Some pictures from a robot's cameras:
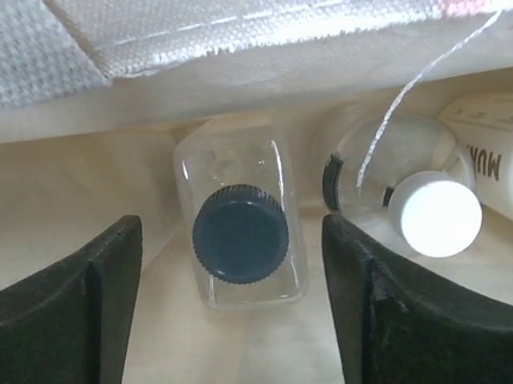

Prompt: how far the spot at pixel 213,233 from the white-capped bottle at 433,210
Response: 8.2 cm

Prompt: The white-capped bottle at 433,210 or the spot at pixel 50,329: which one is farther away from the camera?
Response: The white-capped bottle at 433,210

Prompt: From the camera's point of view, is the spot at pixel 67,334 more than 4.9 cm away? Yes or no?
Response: Yes

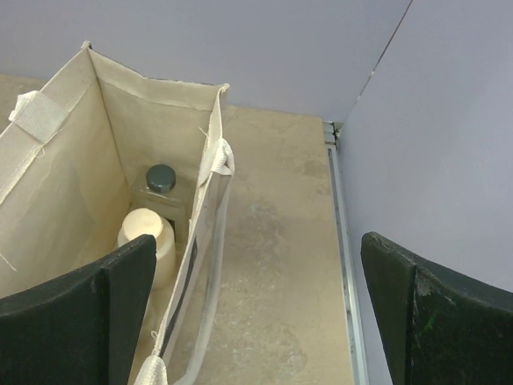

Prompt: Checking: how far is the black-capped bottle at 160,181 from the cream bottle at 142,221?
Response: 5.2 cm

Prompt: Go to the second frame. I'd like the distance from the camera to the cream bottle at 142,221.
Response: 41.5 cm

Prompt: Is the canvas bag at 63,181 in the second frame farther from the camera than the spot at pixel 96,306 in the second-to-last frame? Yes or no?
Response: Yes

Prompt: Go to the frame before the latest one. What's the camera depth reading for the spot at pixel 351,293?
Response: 11.7 cm

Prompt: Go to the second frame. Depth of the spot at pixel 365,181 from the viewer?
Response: 66.7 cm

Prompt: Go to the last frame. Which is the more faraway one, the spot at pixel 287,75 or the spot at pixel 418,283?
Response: The spot at pixel 287,75

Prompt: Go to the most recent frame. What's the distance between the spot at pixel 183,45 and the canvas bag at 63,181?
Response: 41.2 cm

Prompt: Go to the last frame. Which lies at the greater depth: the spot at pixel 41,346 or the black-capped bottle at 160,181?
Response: The black-capped bottle at 160,181

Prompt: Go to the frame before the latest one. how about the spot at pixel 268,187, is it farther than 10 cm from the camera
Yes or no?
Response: Yes

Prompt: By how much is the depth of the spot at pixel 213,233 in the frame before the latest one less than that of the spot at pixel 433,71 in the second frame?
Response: 32.8 cm

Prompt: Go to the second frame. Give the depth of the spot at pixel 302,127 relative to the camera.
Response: 76.4 cm

